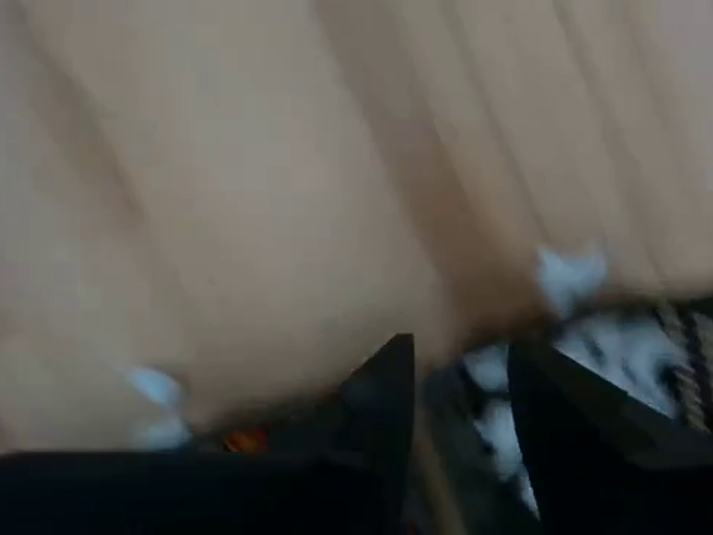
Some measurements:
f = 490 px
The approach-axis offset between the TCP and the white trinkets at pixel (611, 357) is 8.2 centimetres.
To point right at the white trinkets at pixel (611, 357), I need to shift 7.3 centimetres to the right and 5.1 centimetres down.
